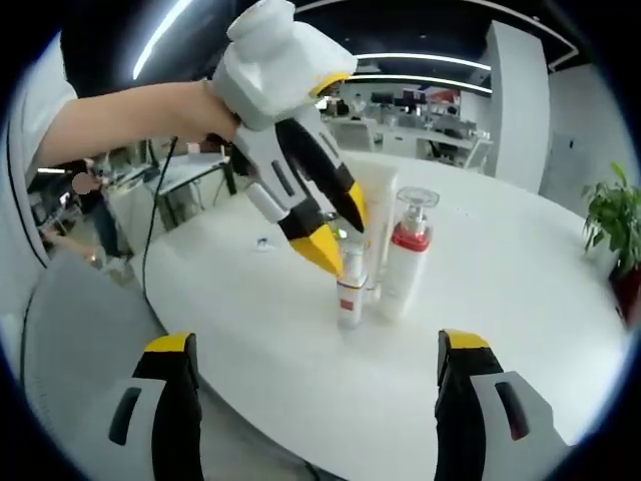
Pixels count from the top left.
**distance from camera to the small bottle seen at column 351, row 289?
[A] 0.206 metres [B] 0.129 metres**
A

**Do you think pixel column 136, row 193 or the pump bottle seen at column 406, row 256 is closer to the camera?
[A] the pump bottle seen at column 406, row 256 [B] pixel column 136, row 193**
A

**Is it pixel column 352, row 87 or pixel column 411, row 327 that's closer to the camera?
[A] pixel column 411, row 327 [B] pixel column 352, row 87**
A

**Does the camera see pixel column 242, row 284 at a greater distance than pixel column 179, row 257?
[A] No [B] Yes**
A

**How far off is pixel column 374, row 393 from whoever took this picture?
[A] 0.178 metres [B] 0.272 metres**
A

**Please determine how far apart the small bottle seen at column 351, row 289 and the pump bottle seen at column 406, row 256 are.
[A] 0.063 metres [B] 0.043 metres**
A

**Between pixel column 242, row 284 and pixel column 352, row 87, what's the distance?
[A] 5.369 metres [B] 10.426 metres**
A

